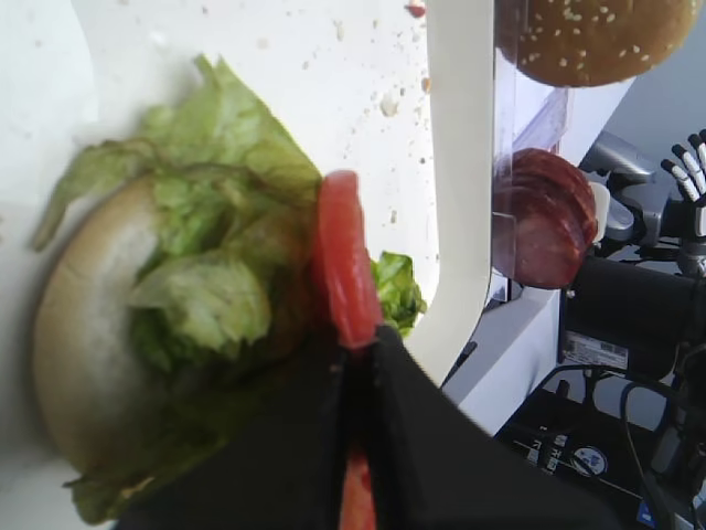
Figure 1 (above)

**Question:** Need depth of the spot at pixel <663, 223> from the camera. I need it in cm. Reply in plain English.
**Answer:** The depth is 113.5 cm.

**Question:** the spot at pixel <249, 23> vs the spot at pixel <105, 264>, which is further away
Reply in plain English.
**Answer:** My answer is the spot at pixel <249, 23>.

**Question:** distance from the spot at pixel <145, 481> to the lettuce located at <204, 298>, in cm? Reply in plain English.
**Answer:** My estimate is 3.7 cm.

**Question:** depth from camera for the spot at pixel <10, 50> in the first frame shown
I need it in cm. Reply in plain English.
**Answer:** Maybe 9.3 cm.

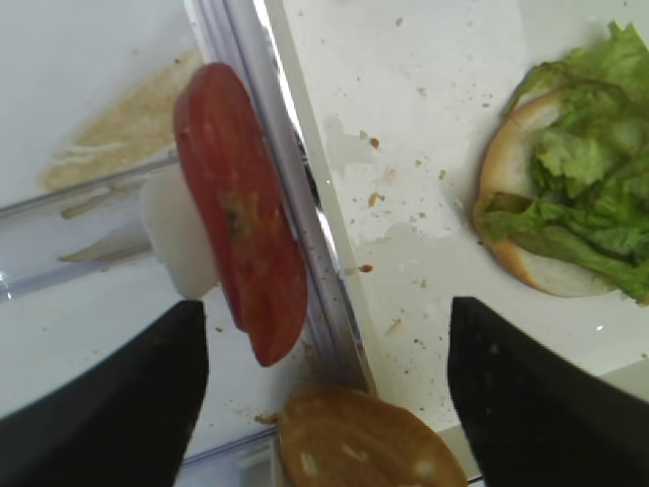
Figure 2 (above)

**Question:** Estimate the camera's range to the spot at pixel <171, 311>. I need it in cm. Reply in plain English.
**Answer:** Roughly 11.0 cm from the viewpoint.

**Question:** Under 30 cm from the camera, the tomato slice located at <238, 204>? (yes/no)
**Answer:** yes

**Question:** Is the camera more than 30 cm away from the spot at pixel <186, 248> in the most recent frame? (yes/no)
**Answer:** no

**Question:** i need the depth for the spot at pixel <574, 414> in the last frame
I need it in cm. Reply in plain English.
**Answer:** 6.9 cm from the camera.

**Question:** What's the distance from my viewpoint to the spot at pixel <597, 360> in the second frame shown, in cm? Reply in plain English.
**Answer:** I'd estimate 24.9 cm.

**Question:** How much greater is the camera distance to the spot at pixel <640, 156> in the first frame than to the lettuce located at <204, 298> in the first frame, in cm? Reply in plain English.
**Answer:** 108.9 cm.

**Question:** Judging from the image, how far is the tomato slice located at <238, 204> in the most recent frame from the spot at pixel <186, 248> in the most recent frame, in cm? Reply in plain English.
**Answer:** I get 2.3 cm.

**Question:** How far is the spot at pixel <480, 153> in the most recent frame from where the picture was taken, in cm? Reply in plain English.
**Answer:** Maybe 20.5 cm.

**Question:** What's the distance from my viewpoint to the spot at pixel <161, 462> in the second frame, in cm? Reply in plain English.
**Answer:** Close to 9.2 cm.

